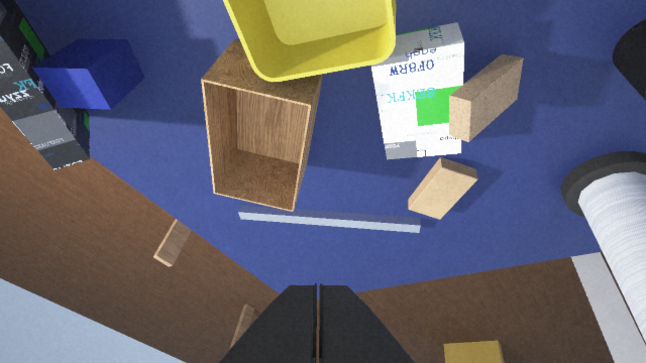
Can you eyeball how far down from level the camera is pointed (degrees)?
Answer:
Approximately 44°.
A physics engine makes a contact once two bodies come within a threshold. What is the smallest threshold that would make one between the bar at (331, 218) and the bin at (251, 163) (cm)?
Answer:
Approximately 9.1 cm.
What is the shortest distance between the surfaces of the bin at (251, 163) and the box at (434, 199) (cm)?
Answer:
Approximately 14.4 cm.
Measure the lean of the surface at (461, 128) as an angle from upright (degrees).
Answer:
Approximately 49°.
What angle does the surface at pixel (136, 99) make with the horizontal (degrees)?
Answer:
Approximately 0°.
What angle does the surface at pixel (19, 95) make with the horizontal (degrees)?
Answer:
Approximately 36°.
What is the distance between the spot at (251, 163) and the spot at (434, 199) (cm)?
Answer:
Approximately 23.2 cm.
